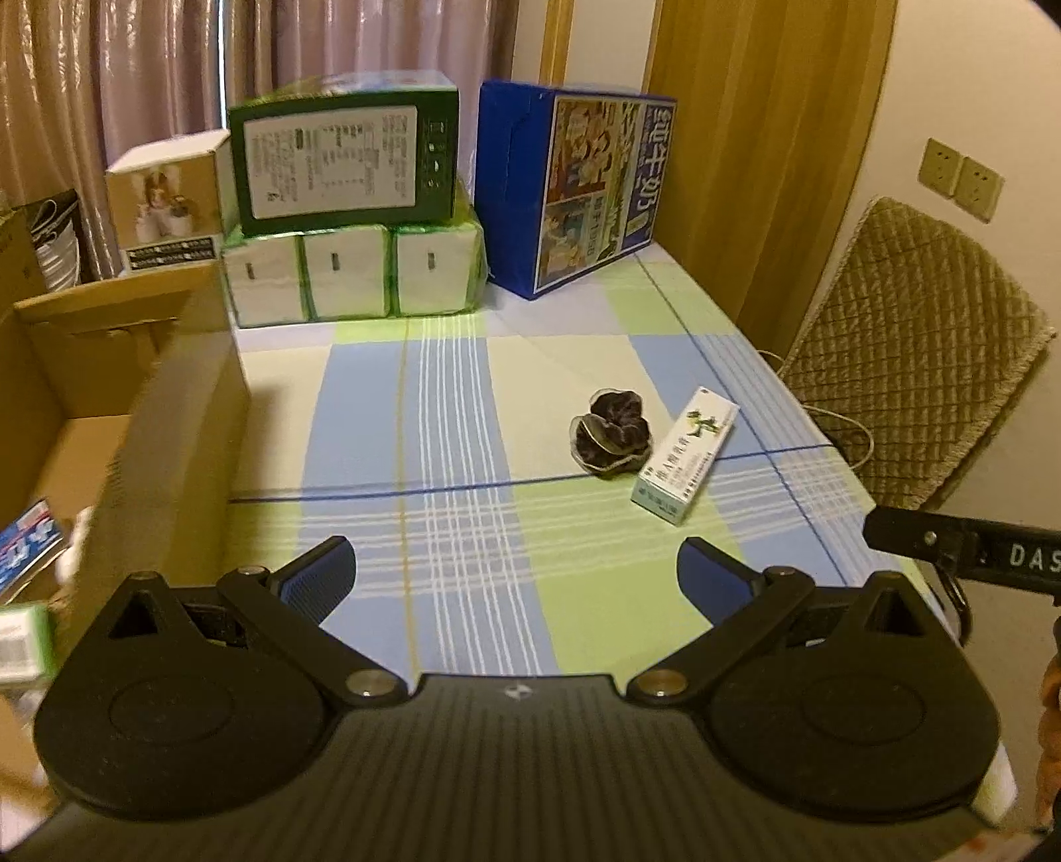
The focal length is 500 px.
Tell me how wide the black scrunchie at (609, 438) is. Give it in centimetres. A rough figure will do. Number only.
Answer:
6
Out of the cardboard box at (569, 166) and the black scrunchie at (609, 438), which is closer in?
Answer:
black scrunchie
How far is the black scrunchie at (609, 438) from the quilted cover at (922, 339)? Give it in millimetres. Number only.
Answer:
662
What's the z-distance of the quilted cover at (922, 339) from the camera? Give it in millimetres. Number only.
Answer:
598
